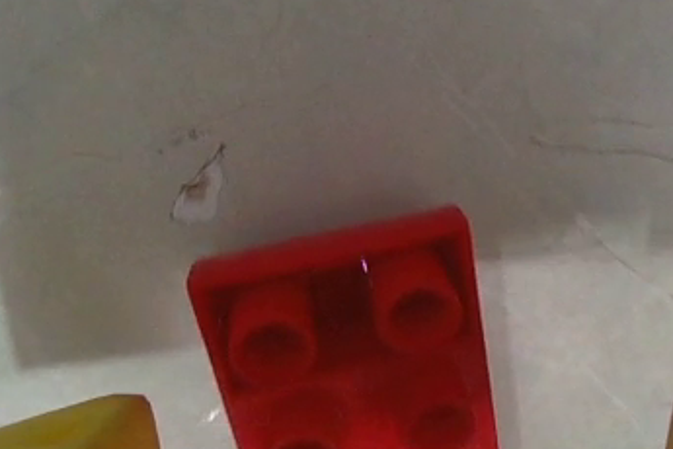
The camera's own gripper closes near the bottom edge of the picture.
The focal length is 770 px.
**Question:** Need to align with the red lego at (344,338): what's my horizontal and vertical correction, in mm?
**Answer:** 8 to the left / 14 up

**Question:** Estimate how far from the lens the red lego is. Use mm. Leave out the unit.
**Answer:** 88

